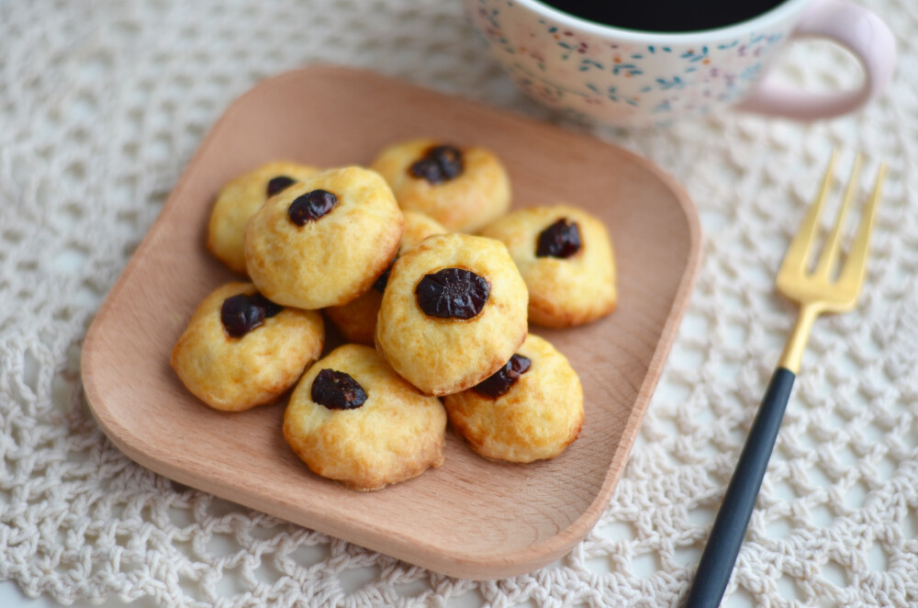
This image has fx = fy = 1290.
gripper opening for the stack of cookies:
0.11m
gripper opening for the small golden-brown cookie at pixel (363, 422):
0.04m
Euclidean distance the fork tine at pixel (862, 240) to the stack of cookies at pixel (399, 312):
0.15m
the fork tine at pixel (862, 240) camera distance:
0.39m
real length of the dried cranberry at pixel (453, 294):
0.02m
estimated width of the wooden serving plate:
0.16m
